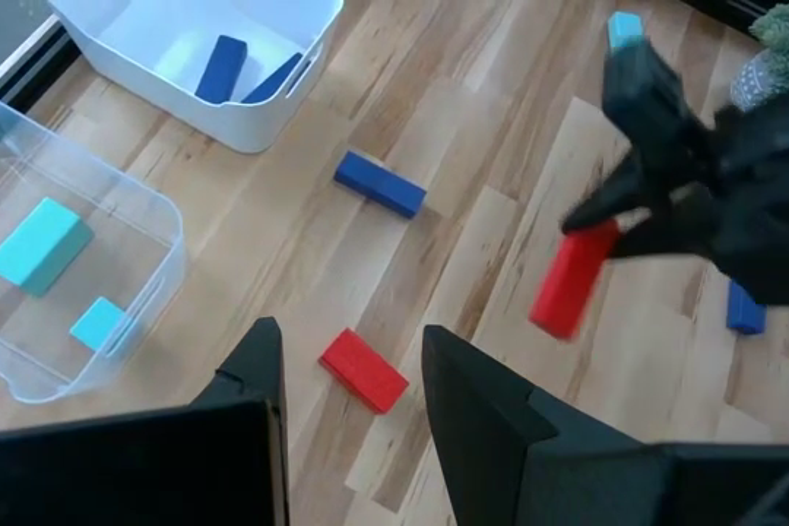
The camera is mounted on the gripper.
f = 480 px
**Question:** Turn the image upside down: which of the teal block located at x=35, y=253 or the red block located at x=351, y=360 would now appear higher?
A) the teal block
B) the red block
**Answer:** B) the red block

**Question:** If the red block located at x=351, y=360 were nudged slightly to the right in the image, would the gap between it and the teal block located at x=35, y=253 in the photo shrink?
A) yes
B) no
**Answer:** B) no

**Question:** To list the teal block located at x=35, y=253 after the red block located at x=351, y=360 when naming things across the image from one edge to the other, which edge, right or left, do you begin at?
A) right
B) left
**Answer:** A) right

